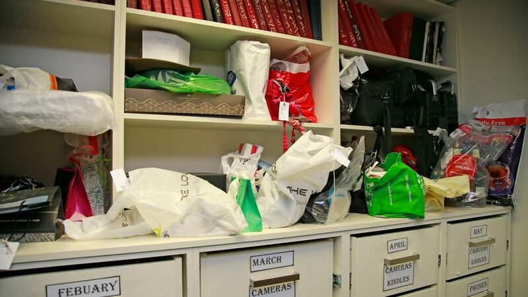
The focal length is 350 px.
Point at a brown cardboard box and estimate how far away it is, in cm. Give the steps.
Location: (183, 103)
Edge pixels: (125, 99), (243, 106)
Apparent size = sqrt((243 - 125)^2 + (106 - 99)^2) = 118 px
Actual size ≈ 42.1 cm
Distance = focal length * actual size / apparent size = 350 * 42.1 / 118 = 124.9 cm
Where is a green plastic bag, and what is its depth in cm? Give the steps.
Location: (179, 82)
Edge pixels: (125, 78), (230, 86)
Apparent size = sqrt((230 - 125)^2 + (86 - 78)^2) = 105 px
Actual size ≈ 38.1 cm
Distance = focal length * actual size / apparent size = 350 * 38.1 / 105 = 127.0 cm
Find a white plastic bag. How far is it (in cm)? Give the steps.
Location: (167, 208)
Edge pixels: (65, 221), (237, 205)
Apparent size = sqrt((237 - 65)^2 + (221 - 205)^2) = 173 px
Actual size ≈ 50.7 cm
Distance = focal length * actual size / apparent size = 350 * 50.7 / 173 = 102.6 cm
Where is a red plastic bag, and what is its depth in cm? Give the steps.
Location: (293, 86)
Edge pixels: (291, 53), (293, 118)
Apparent size = sqrt((293 - 291)^2 + (118 - 53)^2) = 65 px
Actual size ≈ 28.1 cm
Distance = focal length * actual size / apparent size = 350 * 28.1 / 65 = 151.3 cm
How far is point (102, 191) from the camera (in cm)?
125.2
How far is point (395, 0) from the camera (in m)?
1.844
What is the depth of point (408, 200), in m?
1.349
